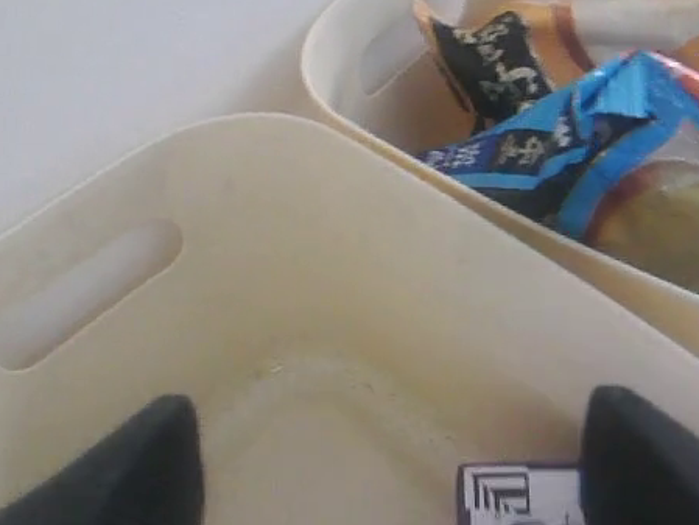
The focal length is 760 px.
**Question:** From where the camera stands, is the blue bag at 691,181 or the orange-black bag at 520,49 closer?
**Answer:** the blue bag

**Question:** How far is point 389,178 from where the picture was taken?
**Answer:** 24.3 centimeters

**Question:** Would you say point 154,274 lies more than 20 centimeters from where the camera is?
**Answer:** yes

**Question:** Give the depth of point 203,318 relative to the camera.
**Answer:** 32.5 centimeters

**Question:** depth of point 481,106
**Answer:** 31.7 centimeters

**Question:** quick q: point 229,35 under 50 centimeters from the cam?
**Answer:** yes

